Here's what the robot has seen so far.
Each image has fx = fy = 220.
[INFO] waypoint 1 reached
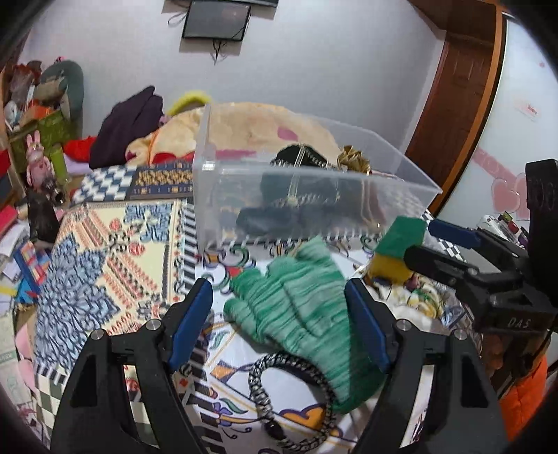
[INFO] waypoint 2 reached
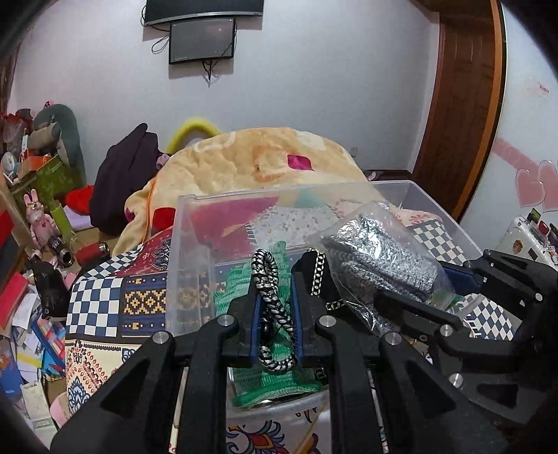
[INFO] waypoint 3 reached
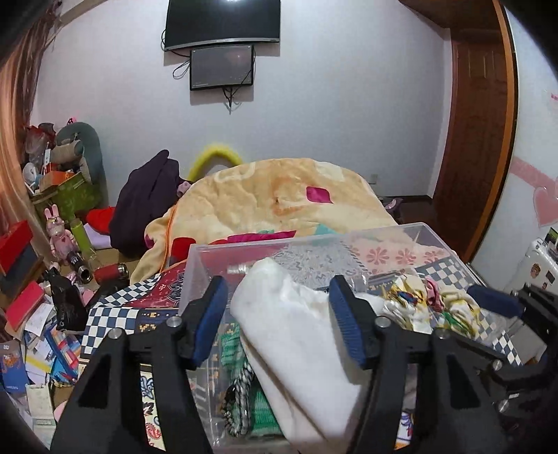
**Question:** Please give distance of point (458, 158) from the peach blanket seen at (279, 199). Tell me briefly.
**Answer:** Close to 1996 millimetres.

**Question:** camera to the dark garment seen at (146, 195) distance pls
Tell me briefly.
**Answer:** Estimated at 635 millimetres.

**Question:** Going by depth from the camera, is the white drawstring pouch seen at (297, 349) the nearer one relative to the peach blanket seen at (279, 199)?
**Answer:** yes

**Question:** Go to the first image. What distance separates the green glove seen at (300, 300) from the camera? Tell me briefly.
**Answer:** Looks like 116 millimetres.

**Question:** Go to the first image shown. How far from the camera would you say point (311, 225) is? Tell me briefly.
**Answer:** About 183 millimetres from the camera.

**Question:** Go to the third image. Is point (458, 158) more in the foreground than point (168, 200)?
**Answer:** no

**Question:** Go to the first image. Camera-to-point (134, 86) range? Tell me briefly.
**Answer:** Estimated at 976 millimetres.

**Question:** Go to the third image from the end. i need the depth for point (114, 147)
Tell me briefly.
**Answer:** Maybe 526 millimetres.

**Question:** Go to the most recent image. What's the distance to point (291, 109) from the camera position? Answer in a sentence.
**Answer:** I'd estimate 1308 millimetres.

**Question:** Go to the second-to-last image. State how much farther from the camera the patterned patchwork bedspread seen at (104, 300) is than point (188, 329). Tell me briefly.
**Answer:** About 61 millimetres further away.

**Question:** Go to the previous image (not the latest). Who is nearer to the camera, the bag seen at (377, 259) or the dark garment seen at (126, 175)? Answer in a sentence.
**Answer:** The bag is closer.

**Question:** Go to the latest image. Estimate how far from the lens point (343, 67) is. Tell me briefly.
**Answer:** About 1185 millimetres from the camera.

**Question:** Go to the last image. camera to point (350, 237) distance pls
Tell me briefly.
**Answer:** Estimated at 203 millimetres.

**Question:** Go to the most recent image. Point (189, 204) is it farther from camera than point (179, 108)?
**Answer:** no

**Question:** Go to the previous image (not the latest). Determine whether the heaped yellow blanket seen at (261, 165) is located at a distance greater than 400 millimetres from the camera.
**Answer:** yes

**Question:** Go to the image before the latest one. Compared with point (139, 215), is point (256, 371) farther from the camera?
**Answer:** no

